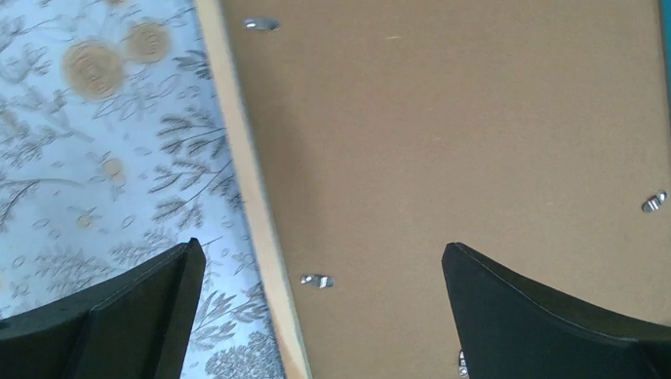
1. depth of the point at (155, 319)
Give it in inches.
~4 in.
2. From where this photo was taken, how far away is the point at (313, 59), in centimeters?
~28 cm.
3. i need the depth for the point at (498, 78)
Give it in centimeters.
~30 cm.
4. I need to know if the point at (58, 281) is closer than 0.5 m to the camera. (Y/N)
Y.
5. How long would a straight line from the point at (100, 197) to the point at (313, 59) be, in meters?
~0.17 m.
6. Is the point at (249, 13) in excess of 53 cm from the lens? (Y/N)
N.
